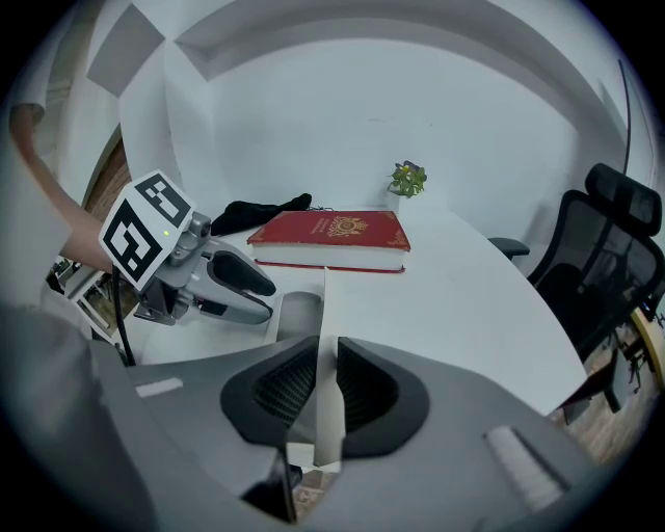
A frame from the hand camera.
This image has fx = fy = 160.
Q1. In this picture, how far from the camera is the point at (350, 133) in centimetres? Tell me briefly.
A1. Around 38.8 cm.

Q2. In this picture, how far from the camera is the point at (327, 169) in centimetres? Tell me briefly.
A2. Around 46.4 cm.

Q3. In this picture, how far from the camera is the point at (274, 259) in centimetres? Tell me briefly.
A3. Around 27.3 cm.

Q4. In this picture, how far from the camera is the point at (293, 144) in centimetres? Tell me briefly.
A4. Around 42.5 cm.

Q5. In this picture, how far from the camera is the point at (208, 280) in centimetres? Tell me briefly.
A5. Around 13.4 cm.

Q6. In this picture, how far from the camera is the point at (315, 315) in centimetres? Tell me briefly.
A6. Around 18.8 cm.

